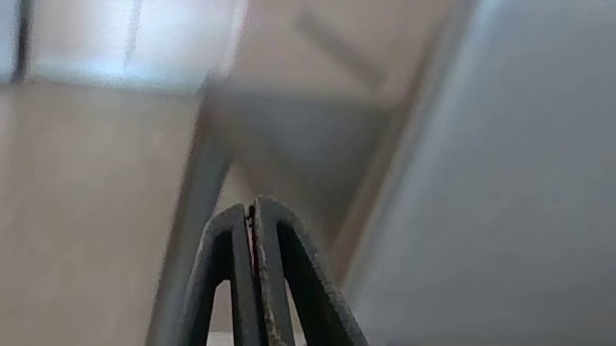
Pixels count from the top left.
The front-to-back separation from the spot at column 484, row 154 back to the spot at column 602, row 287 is 9.4 cm.
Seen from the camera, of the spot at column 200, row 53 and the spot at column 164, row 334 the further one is the spot at column 200, row 53.
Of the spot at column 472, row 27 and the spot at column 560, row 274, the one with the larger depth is the spot at column 560, row 274.
